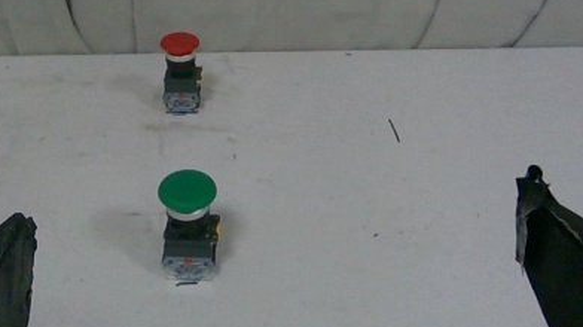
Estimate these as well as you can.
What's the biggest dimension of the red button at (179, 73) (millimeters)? ~81 millimeters.
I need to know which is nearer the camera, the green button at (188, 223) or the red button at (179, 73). The green button.
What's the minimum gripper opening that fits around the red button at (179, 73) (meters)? ~0.035 meters.
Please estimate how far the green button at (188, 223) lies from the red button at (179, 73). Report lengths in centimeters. ~21.4 centimeters.
